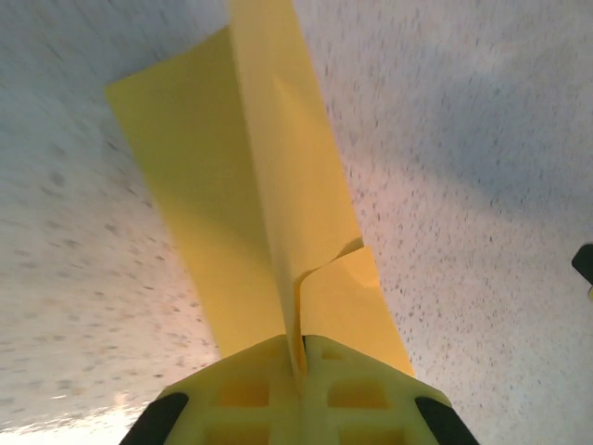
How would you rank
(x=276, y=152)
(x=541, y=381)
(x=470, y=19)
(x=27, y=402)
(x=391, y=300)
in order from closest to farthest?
(x=27, y=402) < (x=276, y=152) < (x=391, y=300) < (x=470, y=19) < (x=541, y=381)

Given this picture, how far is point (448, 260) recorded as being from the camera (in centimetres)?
28.5

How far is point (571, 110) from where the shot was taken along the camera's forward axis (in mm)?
381

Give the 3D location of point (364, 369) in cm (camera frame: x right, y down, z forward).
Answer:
(1.4, 2.9, 7.1)

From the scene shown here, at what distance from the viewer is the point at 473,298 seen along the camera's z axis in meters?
0.302

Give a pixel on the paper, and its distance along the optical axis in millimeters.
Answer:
(279, 213), 215 millimeters

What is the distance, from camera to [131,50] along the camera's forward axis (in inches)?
6.57

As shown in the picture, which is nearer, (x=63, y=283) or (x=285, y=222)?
(x=63, y=283)

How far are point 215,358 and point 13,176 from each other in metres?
0.125

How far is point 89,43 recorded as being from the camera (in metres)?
0.158

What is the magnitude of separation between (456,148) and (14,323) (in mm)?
298

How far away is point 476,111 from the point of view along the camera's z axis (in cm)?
29.9

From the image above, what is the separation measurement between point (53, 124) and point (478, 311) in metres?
0.324

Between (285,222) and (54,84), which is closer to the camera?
(54,84)

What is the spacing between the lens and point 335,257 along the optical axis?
0.234 meters

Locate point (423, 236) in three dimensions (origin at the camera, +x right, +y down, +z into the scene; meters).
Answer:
(0.095, 0.011, 0.270)

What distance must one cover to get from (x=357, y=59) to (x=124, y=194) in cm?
16.6

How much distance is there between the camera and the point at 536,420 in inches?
14.14
